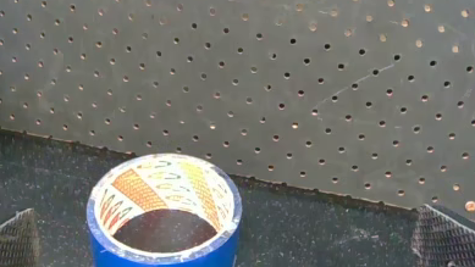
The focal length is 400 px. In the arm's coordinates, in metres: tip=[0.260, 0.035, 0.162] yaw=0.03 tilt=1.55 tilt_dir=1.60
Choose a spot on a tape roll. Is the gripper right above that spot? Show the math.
Tape roll: pixel (165, 196)
Where the gripper would land: below the image
Gap right in the image ≈ -0.035 m
Gap up in the image ≈ 0.140 m
Image right, in the arm's axes = (cos(yaw), sin(yaw)) = (cos(0.03), sin(0.03)) = (1.000, 0.030)
Image up, in the arm's axes = (-sin(yaw), cos(yaw)) = (-0.030, 1.000)
Move = gap right × image right + gap up × image up = -0.035 × (1.000, 0.030) + 0.140 × (-0.030, 1.000) = (-0.039, 0.139) m
New position = tip + move = (0.260, 0.035) + (-0.039, 0.139) = (0.221, 0.174) m
Distance to move = √((-0.039)² + 0.139²) = 0.144 m
Lined up (within 0.02 m)? 0.144 ≥ 0.02, so no
